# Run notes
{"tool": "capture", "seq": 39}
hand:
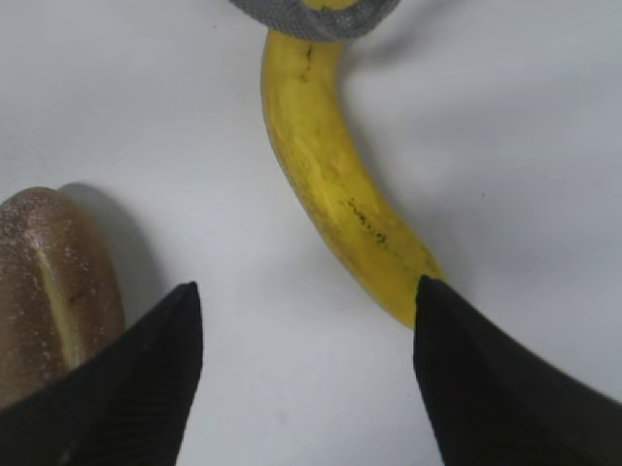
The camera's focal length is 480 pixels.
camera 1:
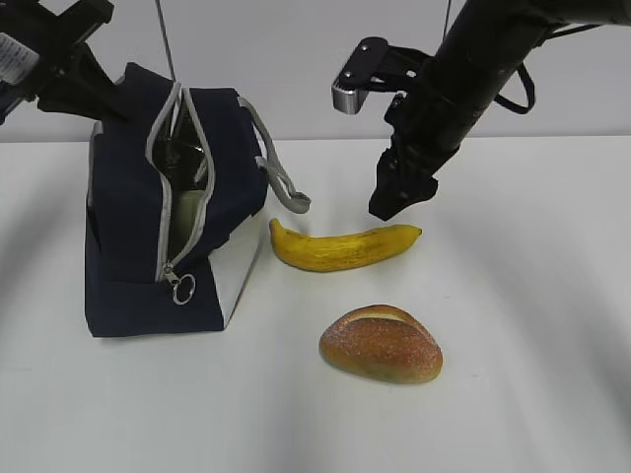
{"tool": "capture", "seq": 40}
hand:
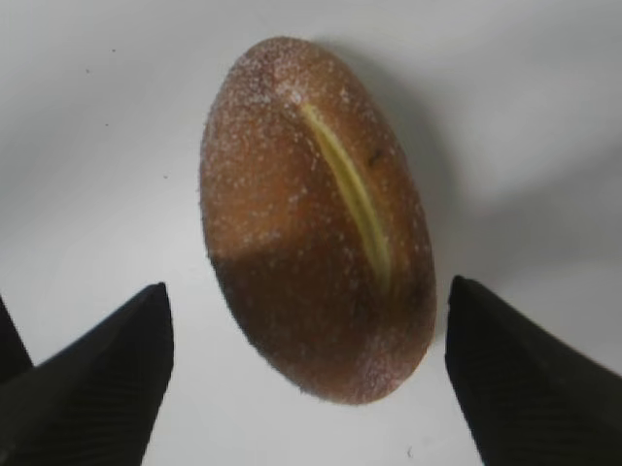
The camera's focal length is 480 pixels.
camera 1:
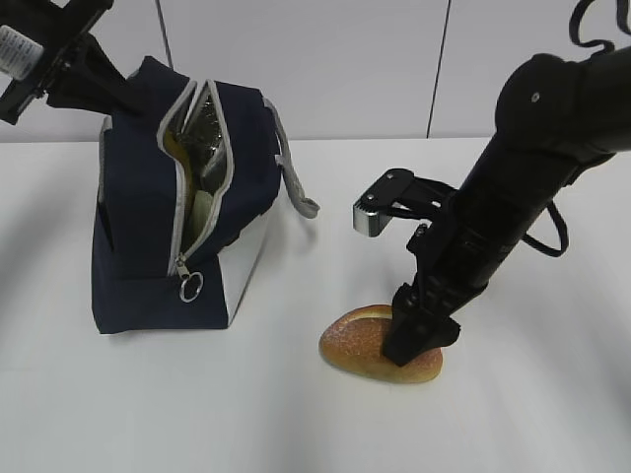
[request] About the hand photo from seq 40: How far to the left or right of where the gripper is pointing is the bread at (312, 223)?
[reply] 0.1cm to the right
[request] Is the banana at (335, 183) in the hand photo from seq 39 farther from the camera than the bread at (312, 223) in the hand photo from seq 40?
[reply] yes
